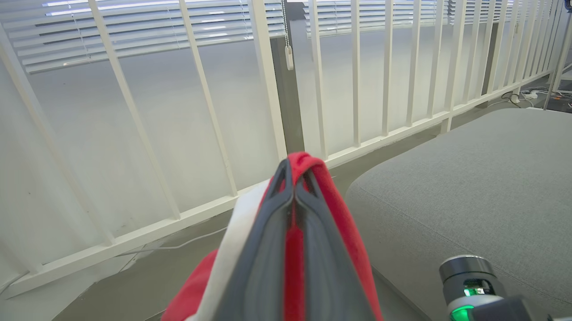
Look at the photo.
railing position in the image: (270,88)
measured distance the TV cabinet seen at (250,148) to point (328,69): not in the image
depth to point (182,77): 0.783 metres
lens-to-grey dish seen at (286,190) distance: grey dish not visible
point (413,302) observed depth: 0.524 metres
